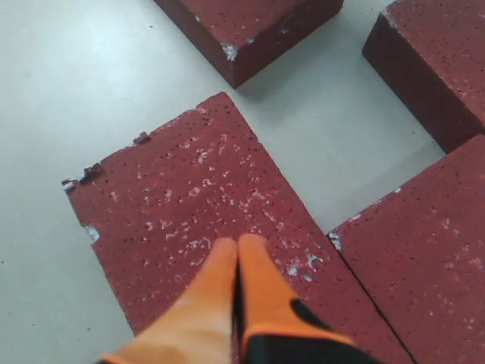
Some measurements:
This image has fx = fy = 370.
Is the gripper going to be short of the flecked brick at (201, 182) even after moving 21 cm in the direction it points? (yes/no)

no

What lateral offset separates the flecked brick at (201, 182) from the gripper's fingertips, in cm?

2.3 to the left

